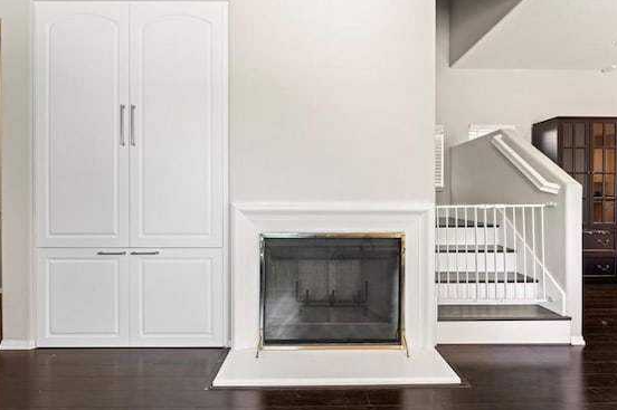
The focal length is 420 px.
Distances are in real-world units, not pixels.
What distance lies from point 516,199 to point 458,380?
8.01 ft

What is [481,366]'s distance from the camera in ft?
8.21

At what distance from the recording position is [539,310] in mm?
3199

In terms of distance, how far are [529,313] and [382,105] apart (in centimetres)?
191

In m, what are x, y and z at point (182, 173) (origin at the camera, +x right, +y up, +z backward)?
(-0.86, 0.21, -2.88)

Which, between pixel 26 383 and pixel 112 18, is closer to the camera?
pixel 26 383

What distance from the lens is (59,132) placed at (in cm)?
289

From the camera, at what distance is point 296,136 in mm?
2882

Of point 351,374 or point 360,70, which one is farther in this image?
point 360,70

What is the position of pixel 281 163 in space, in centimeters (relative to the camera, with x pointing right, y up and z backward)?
(-19, 28, -289)

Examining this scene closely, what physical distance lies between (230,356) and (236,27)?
220 centimetres

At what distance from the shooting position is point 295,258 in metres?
2.83

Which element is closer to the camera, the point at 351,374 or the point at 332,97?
the point at 351,374

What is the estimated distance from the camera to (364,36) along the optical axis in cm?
287

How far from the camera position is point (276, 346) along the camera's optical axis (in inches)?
109

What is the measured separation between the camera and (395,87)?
2.87 metres

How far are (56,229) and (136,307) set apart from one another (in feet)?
2.54

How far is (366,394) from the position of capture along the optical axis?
2135 millimetres

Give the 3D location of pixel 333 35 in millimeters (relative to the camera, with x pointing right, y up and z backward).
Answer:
(173, 1158, -2870)

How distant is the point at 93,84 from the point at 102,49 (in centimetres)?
24

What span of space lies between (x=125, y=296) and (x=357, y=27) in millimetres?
2438
